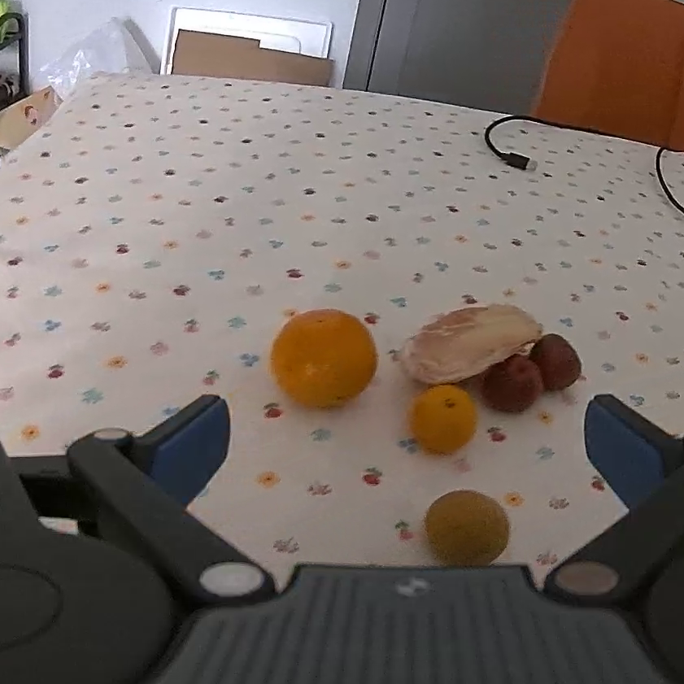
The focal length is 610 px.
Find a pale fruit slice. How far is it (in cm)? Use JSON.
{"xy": [459, 345], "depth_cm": 24.0}
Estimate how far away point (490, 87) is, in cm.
175.3
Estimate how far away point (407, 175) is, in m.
0.406
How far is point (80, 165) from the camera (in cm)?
33.3
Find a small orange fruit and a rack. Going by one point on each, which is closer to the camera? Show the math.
Small orange fruit: at (324, 352), depth ≈ 21.3 cm
Rack: at (7, 32), depth ≈ 134.8 cm
Compare the depths: 21.3 < 134.8
Closer: small orange fruit
